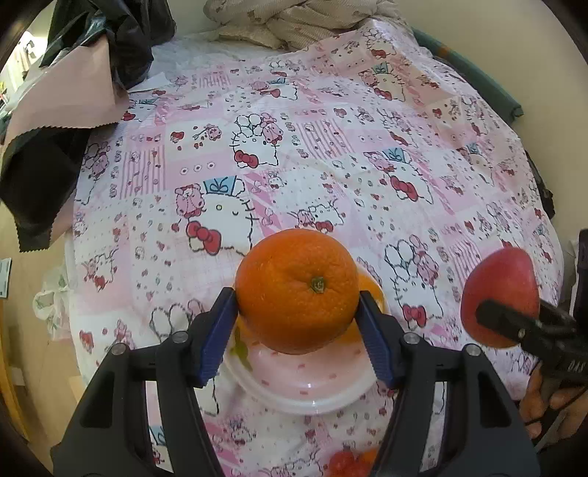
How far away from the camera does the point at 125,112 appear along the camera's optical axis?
329 mm

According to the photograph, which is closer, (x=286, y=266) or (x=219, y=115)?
(x=286, y=266)

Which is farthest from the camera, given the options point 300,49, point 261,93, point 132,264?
point 300,49

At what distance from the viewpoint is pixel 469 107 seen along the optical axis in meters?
0.430

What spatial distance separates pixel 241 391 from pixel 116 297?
19.5 centimetres

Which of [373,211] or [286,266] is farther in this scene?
[373,211]

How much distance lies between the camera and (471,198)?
385 millimetres

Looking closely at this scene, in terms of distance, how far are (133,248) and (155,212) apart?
62 mm

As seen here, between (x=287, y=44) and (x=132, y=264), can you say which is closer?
(x=132, y=264)

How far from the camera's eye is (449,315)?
27.2cm

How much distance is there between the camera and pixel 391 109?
48.2 cm

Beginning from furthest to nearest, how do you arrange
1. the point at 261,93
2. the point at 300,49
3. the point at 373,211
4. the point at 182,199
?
the point at 300,49 > the point at 261,93 > the point at 373,211 > the point at 182,199

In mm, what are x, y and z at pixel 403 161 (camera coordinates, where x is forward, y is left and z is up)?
(393, -213, 144)

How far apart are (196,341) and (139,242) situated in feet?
0.828

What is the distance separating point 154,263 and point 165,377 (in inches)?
9.51

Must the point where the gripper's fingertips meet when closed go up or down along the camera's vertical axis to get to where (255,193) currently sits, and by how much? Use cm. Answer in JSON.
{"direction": "up", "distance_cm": 9.5}

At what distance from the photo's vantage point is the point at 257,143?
0.372 meters

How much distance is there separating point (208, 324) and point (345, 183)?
12.55 inches

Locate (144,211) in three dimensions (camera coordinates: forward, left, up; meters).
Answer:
(0.273, 0.216, 0.033)

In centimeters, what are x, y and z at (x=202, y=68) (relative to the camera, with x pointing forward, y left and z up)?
(51.9, 28.8, 52.1)

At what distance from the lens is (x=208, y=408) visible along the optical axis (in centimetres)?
17.8

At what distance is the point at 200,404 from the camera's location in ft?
0.587

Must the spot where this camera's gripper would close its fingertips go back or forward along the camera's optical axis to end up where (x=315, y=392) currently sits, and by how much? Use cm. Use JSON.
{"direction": "forward", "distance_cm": 7.6}

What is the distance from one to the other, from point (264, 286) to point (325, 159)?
1.067 feet

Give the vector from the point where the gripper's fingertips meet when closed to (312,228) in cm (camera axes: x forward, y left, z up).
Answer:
(17.8, -2.4, 4.4)

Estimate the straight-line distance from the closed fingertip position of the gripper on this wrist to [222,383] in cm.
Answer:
16.3

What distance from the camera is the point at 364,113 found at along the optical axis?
1.460 ft
